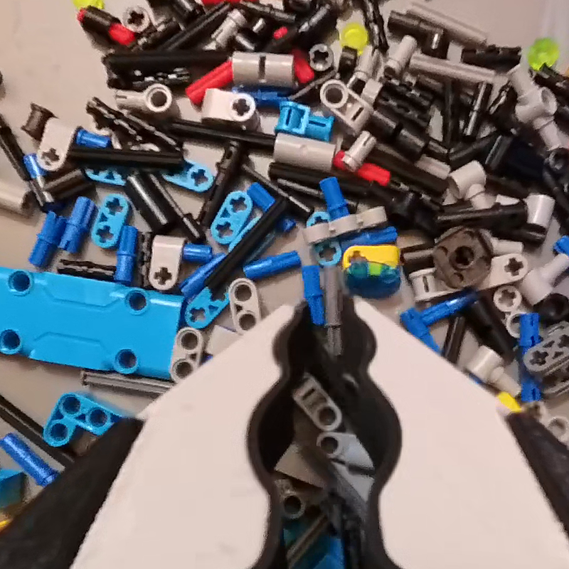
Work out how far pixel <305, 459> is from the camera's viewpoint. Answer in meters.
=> about 0.149 m
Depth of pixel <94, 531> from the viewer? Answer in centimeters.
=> about 7.3 cm
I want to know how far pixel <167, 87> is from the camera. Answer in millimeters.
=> about 166 mm
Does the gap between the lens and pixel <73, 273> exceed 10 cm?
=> yes
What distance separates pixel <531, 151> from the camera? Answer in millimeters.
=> about 155 mm
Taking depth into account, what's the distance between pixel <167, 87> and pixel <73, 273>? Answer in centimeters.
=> about 5.6 cm
